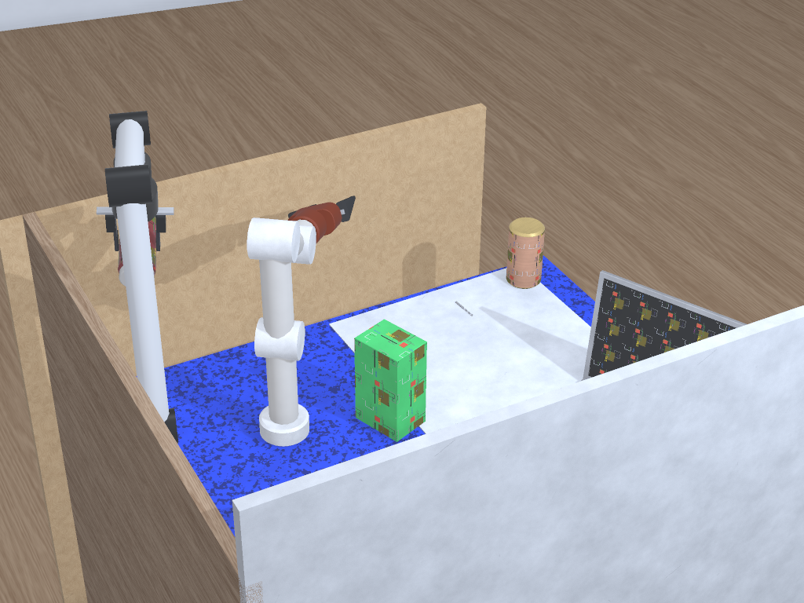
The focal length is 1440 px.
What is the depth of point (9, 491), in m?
3.348
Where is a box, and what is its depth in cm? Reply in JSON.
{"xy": [390, 379], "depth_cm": 228.1}
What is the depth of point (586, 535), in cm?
184.7
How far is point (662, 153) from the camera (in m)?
4.689
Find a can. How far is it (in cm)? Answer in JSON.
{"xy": [525, 253], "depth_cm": 265.7}
